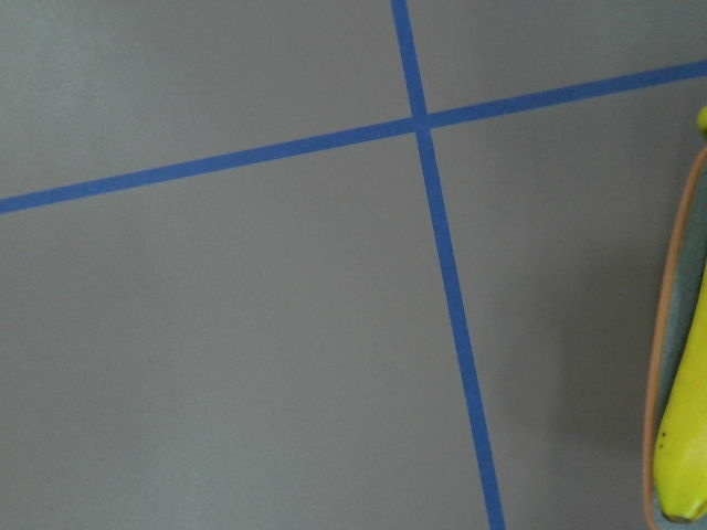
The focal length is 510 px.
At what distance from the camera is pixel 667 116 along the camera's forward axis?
0.325 metres

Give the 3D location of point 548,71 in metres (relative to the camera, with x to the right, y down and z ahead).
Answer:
(0.125, -0.126, 0.330)

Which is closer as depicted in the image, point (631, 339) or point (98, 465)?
point (631, 339)

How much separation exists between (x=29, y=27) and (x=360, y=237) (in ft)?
0.892

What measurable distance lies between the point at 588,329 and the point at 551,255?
53mm

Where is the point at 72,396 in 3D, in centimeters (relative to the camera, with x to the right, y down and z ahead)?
(-19.3, 8.9, 35.1)

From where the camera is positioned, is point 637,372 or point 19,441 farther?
point 19,441

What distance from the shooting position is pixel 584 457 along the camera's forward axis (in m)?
0.330

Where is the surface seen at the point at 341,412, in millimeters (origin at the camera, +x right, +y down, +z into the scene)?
(-8, 96, 340)

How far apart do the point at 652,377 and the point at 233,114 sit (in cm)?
29.6

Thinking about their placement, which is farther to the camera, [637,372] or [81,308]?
[81,308]

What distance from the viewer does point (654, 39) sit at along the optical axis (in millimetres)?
325

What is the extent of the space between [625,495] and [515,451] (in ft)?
0.247

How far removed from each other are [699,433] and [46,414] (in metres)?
0.392

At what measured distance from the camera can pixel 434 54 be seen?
0.334 metres

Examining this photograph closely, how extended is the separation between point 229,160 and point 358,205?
0.092m

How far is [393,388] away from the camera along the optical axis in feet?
1.108

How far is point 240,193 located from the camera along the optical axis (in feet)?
1.126

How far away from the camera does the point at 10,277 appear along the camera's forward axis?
35.4cm

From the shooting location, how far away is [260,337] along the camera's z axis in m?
0.343

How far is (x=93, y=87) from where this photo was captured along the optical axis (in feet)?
1.145
